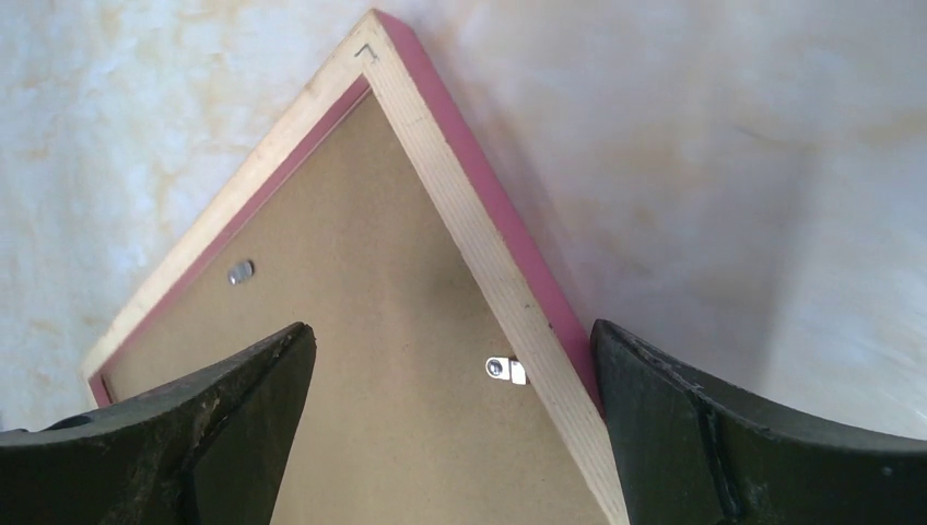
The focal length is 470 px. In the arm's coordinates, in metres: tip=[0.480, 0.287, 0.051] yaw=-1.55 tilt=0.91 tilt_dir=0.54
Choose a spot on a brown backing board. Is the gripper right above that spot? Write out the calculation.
Brown backing board: pixel (430, 445)
Spot straight below the gripper: (483, 319)
Offset right in the picture ~ -0.025 m
Offset up in the picture ~ -0.054 m
Picture right, in the arm's axes = (cos(yaw), sin(yaw)) = (cos(-1.55), sin(-1.55)) = (0.021, -1.000)
Picture up, in the arm's axes = (-sin(yaw), cos(yaw)) = (1.000, 0.021)
Move = offset right * picture right + offset up * picture up = -0.025 * (0.021, -1.000) + (-0.054) * (1.000, 0.021) = (-0.055, 0.024) m
Target = tip + move = (0.480, 0.287) + (-0.055, 0.024) = (0.425, 0.311) m
Length of the move = sqrt((-0.055)**2 + 0.024**2) = 0.060 m
Lined up (within 0.02 m)? 0.060 >= 0.02, so no
